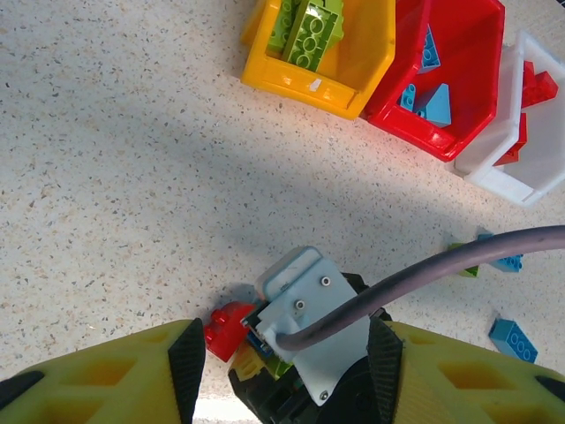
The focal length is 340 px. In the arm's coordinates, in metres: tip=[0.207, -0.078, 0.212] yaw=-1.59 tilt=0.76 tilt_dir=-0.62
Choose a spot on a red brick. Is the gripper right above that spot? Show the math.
Red brick: pixel (228, 329)
Where the gripper would land: (167, 283)
Gap right in the image ≈ 0.041 m
Gap up in the image ≈ -0.033 m
Image right, in the arm's axes = (cos(yaw), sin(yaw)) = (cos(-1.59), sin(-1.59)) = (-0.019, -1.000)
Image up, in the arm's axes = (-sin(yaw), cos(yaw)) = (1.000, -0.019)
Move = gap right · image right + gap up · image up = 0.041 · (-0.019, -1.000) + (-0.033) · (1.000, -0.019) = (-0.034, -0.040) m
New position = tip + move = (0.207, -0.078) + (-0.034, -0.040) = (0.173, -0.118) m
Length of the move = √((-0.034)² + (-0.040)²) = 0.052 m
Lined up (within 0.02 m)? 0.052 ≥ 0.02, so no
